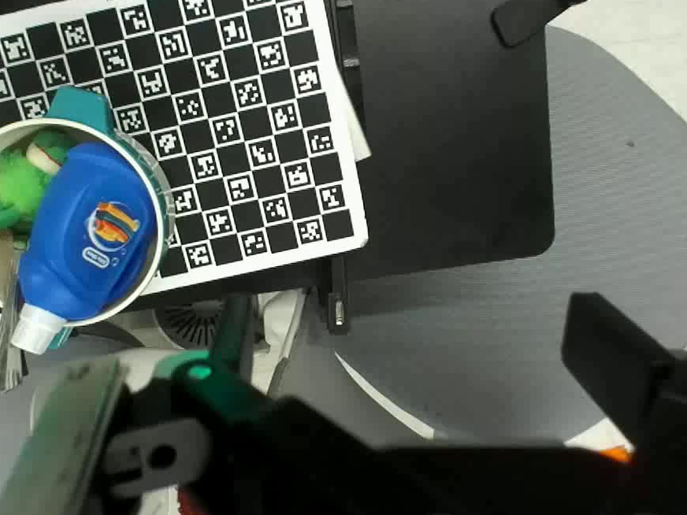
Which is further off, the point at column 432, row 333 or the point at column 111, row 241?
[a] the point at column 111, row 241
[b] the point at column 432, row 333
b
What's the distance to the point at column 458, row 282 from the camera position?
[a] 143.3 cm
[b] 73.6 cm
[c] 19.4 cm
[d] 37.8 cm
b
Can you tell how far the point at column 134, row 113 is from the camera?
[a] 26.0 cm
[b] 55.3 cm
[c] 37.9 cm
c
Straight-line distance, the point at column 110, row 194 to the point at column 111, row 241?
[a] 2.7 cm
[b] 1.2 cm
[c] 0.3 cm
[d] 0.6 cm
a
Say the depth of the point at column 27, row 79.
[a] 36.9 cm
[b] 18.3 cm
a
